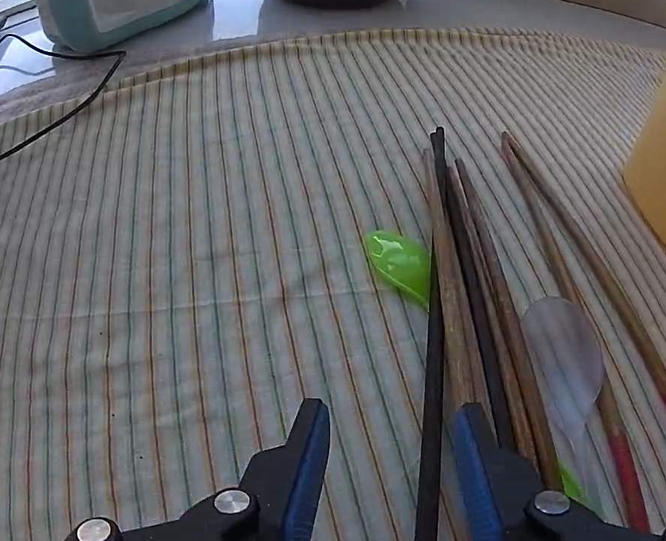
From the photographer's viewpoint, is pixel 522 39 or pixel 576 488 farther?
pixel 522 39

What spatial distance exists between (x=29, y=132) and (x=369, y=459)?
27.9 cm

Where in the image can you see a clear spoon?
[565,349]

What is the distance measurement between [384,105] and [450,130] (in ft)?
0.143

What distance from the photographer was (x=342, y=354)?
17.2 cm

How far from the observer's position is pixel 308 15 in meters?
0.367

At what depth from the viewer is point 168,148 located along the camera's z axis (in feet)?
0.786

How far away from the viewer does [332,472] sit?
0.146m

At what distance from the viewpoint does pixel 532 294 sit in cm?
19.2

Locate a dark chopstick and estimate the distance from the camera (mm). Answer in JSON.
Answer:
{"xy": [431, 410], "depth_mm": 154}

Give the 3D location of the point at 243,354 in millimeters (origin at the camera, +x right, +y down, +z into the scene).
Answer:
(-34, 31, 170)

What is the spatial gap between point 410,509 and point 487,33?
14.72 inches

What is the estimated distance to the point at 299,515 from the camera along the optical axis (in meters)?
0.077

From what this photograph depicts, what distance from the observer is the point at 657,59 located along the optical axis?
37.9 cm

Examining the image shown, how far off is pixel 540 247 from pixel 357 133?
11.7cm

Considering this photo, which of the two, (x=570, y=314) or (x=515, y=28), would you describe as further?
(x=515, y=28)

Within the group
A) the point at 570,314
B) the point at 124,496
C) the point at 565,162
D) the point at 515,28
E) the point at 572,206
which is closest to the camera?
the point at 124,496

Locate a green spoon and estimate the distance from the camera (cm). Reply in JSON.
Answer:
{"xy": [402, 267], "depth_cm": 19.1}

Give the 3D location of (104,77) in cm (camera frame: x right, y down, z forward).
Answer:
(-17.2, -14.4, 29.4)

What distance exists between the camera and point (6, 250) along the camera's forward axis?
0.638 feet
